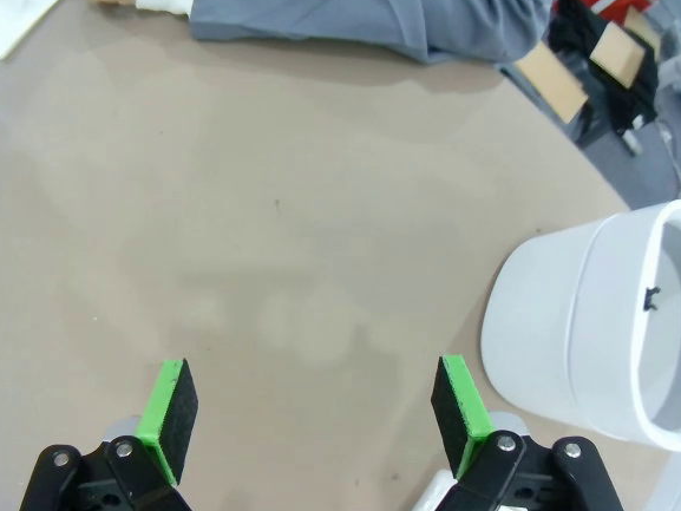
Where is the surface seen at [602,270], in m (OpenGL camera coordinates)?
(0.133, -0.007, -0.189)

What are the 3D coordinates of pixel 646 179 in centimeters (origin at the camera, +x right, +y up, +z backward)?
(134.5, 34.4, -153.3)

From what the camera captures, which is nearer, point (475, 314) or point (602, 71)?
point (475, 314)

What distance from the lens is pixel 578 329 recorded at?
19.2 centimetres

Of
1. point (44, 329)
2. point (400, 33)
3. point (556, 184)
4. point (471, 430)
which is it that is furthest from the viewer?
point (556, 184)

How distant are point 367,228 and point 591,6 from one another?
175.6cm

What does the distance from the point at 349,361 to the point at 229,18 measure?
0.766 ft

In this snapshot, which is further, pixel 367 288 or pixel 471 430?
pixel 367 288

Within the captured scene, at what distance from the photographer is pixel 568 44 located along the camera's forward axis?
100.0 cm

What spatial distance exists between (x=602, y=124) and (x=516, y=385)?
117.0 cm

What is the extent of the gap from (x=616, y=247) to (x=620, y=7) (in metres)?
1.738

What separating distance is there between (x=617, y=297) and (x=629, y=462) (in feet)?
0.875

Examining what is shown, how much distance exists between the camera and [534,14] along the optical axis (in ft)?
0.837

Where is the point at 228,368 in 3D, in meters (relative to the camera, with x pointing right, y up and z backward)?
(-0.067, -0.067, -0.242)

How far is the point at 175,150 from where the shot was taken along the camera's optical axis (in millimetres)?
250

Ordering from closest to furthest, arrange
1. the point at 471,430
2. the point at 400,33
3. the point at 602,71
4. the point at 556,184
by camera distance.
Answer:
the point at 471,430, the point at 400,33, the point at 556,184, the point at 602,71

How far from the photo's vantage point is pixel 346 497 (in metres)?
0.248

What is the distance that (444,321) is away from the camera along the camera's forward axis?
0.278m

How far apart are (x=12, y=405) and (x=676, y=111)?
2.641 meters

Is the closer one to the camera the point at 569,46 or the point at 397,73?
the point at 397,73

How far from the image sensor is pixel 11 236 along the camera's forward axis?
0.218 m

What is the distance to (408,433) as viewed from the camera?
0.861ft

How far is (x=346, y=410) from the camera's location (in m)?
0.255
